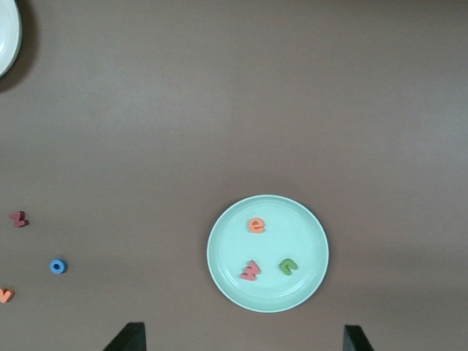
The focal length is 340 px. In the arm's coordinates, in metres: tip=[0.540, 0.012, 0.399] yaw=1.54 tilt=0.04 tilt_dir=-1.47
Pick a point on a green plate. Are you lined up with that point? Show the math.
Green plate: at (267, 208)
Where the gripper would land: (269, 217)
Error right in the picture ≈ -0.002 m
Error up in the picture ≈ 0.014 m
Picture right, in the arm's axes = (cos(yaw), sin(yaw)) = (cos(1.54), sin(1.54)) = (0.031, 1.000)
Picture up, in the arm's axes = (-sin(yaw), cos(yaw)) = (-1.000, 0.031)
Move = error right × picture right + error up × picture up = -0.002 × (0.031, 1.000) + 0.014 × (-1.000, 0.031) = (-0.014, -0.002) m
Goal = tip + move = (0.540, 0.012) + (-0.014, -0.002) = (0.526, 0.010) m
Length of the move = √((-0.014)² + (-0.002)²) = 0.014 m
Lined up (within 0.02 m)? 0.014 < 0.02, so yes
